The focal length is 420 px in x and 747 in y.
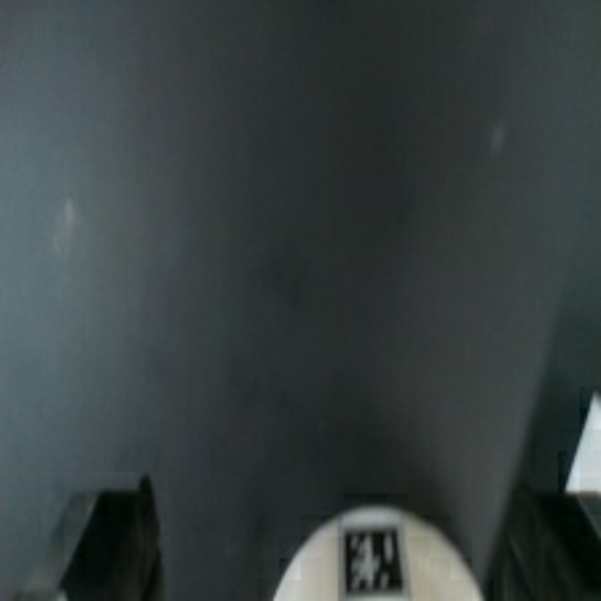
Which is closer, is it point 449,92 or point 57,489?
point 449,92

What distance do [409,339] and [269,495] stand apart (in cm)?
6.6

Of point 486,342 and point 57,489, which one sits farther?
point 57,489

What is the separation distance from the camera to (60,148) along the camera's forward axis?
153mm

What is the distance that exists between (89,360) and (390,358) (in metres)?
0.117

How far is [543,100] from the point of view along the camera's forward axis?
0.142 metres

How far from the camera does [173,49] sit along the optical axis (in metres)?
0.145

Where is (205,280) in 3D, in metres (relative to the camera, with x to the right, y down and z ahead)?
(-0.037, -0.003, 0.159)

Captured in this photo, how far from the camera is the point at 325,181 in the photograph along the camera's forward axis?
150mm

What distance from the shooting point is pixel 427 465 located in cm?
16.7

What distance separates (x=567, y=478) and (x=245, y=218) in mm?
136

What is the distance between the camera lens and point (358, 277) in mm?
155

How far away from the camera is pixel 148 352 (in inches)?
6.49

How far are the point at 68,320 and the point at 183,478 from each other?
56mm

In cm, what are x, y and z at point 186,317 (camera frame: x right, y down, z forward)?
(-4.5, 0.5, 16.2)

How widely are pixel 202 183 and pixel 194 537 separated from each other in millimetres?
84

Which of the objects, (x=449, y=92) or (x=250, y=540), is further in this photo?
(x=250, y=540)

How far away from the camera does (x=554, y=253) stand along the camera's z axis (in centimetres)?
15.0

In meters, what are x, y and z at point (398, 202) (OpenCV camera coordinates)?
(0.033, -0.019, 0.150)

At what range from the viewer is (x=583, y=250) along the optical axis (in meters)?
0.149
